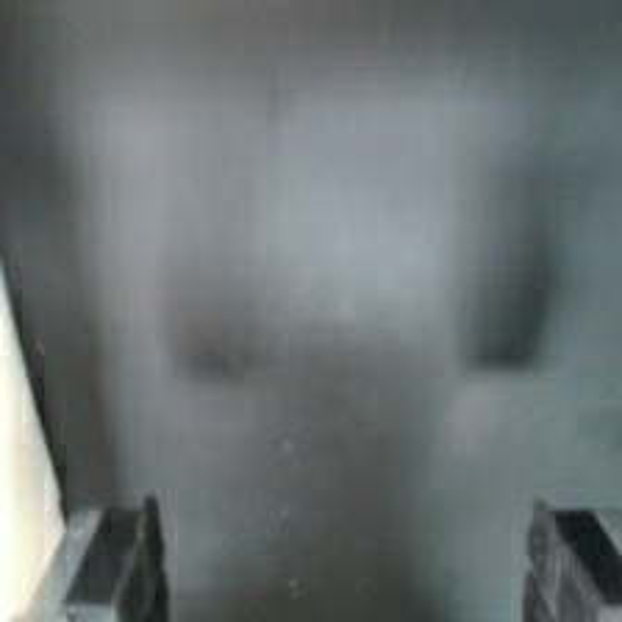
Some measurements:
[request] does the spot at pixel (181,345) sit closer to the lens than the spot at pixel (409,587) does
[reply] yep
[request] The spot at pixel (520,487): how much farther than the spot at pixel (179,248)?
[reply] by 2.3 cm
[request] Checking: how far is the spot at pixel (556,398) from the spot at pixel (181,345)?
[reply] About 8.4 cm, straight-line.
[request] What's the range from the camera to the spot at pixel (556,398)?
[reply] Approximately 10.0 cm.
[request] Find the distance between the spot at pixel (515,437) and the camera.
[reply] Close to 10.4 cm.
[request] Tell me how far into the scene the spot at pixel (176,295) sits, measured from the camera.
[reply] Looks like 9.1 cm.
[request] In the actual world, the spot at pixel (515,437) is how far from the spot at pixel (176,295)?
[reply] approx 7.9 cm
